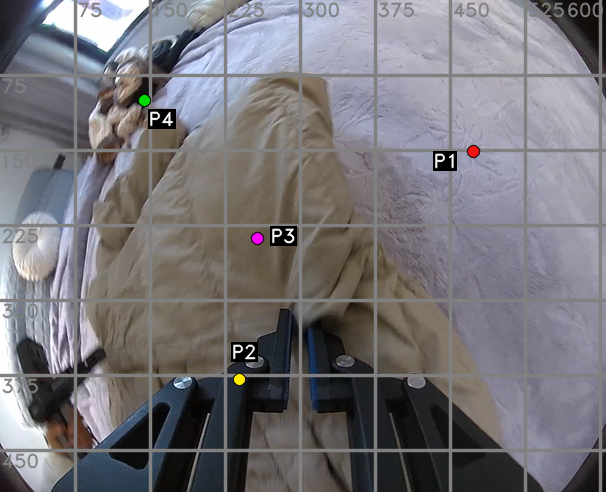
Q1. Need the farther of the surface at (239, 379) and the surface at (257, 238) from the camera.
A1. Probably the surface at (257, 238).

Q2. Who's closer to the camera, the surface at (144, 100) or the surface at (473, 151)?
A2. The surface at (473, 151) is nearer the lens.

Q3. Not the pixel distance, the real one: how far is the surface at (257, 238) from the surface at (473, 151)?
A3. Straight line: 157 mm.

